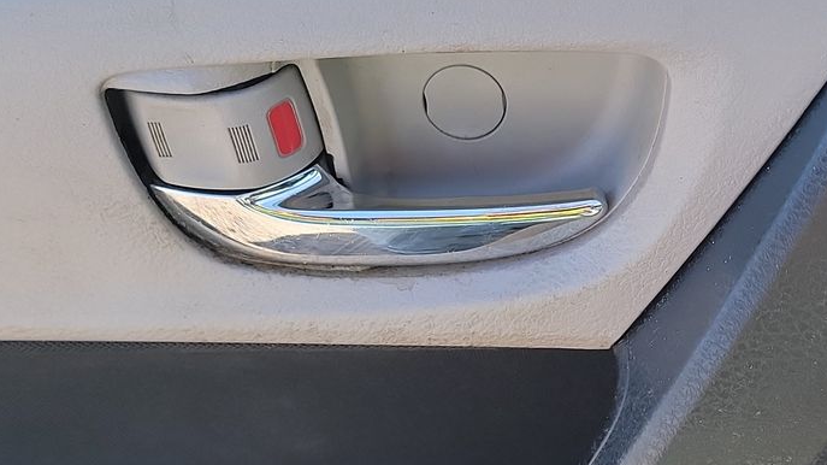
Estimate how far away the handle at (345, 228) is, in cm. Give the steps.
Edge pixels: (160, 208), (610, 208)
Actual size ≈ 12.9 cm
Size in the image = 610 - 160 = 450 px
Focal length ≈ 1340 px
Distance = focal length · actual size / size in the image = 1340 · 12.9 / 450 = 38.4 cm
